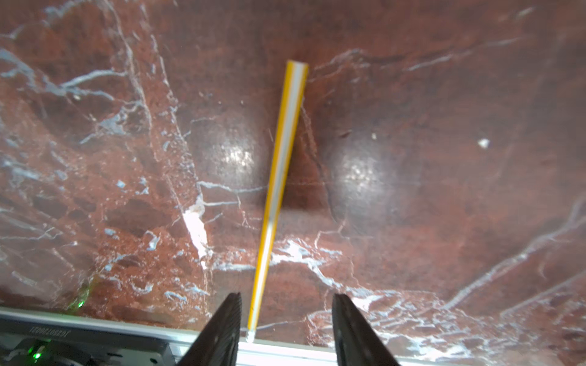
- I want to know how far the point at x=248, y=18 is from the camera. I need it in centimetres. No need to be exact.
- Somewhere near 7 cm.
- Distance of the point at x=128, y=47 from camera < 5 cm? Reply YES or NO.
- NO
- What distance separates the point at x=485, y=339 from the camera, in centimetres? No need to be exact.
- Somewhere near 16 cm.
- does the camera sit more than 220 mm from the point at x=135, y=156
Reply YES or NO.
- NO
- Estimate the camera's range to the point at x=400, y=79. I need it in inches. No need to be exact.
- Approximately 3 in.
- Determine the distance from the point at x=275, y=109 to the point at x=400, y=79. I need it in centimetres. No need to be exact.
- 5 cm
